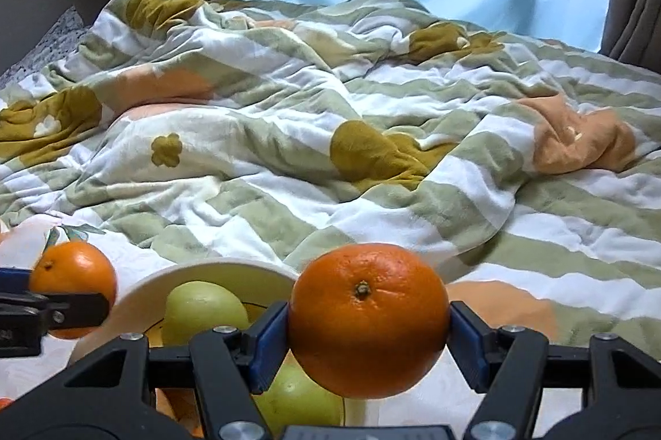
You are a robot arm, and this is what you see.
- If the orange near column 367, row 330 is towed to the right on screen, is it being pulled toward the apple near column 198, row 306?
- No
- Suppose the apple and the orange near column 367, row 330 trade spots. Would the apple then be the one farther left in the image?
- No
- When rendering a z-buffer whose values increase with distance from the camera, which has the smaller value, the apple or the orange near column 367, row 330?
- The orange
